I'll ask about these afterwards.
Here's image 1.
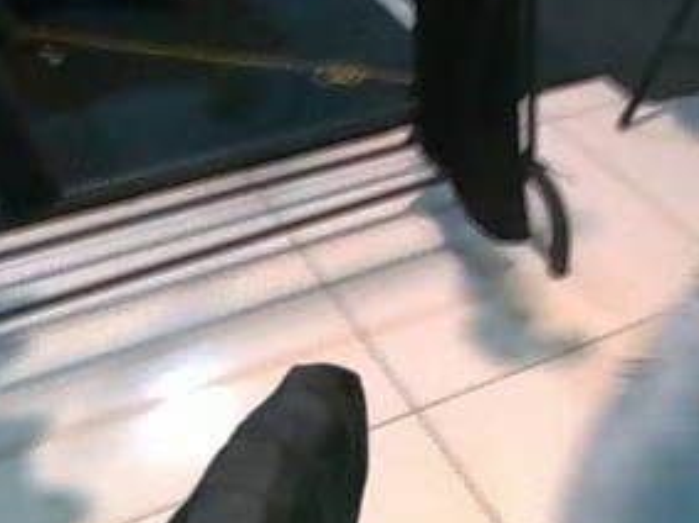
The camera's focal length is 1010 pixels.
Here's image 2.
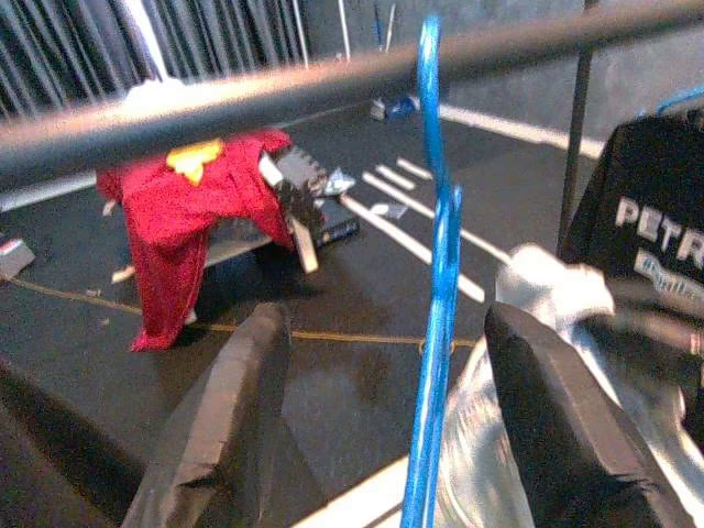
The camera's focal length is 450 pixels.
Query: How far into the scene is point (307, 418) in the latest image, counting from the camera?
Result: Approx. 41.7 inches
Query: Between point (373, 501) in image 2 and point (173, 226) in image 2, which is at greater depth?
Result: Point (173, 226) in image 2
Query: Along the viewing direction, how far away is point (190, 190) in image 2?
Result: Approx. 45.3 inches
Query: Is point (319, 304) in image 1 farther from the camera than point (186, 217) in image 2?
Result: Yes
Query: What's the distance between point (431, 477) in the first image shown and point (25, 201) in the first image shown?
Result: Approx. 19.3 inches
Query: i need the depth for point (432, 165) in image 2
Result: Approx. 5.9 inches
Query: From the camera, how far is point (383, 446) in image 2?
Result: Approx. 38.5 inches
